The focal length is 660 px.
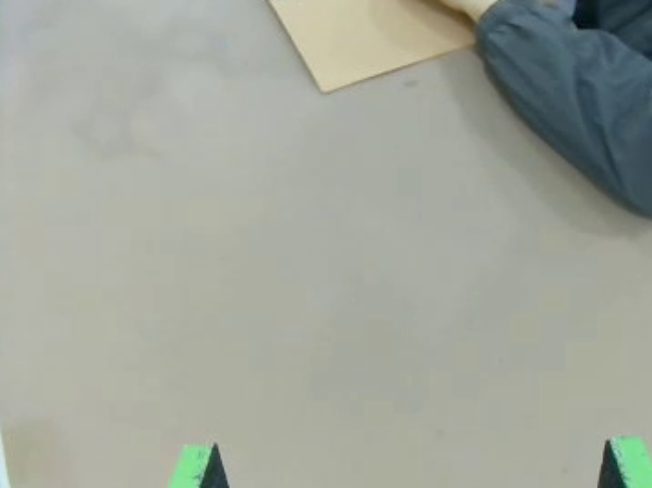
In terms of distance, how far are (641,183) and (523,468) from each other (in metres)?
0.237

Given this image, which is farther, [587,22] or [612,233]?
[587,22]

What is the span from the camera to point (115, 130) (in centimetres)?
57.9

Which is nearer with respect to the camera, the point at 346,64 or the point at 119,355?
the point at 119,355

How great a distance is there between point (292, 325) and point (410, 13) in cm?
33.8

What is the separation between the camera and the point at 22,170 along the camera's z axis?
1.859ft

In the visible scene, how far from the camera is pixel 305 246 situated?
51.2 cm

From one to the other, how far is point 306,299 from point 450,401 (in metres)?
0.130

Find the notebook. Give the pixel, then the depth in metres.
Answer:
(388, 35), 0.612 metres

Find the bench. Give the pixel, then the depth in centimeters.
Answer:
[297, 292], 49.5 centimeters

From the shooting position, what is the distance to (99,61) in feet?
2.044

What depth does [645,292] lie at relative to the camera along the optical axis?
47.4 centimetres

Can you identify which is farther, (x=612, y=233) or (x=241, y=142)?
(x=241, y=142)

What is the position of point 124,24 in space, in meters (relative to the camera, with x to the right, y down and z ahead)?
(-0.214, -0.227, 0.646)

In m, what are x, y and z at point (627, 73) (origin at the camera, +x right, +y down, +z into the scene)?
(0.232, -0.137, 0.470)

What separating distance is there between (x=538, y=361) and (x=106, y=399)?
0.318 m

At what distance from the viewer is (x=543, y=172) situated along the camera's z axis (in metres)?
0.531

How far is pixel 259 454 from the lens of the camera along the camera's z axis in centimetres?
43.9

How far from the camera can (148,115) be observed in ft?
1.916
